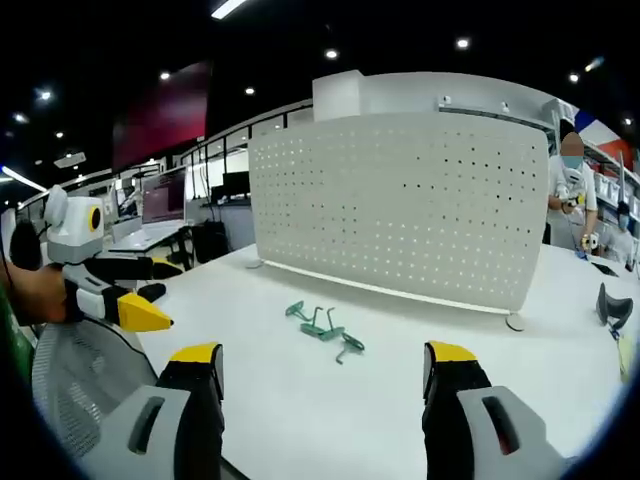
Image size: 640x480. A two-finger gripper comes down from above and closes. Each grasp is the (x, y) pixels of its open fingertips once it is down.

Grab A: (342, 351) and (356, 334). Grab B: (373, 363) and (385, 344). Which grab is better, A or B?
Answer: A

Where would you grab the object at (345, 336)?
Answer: [[344, 352], [362, 338]]

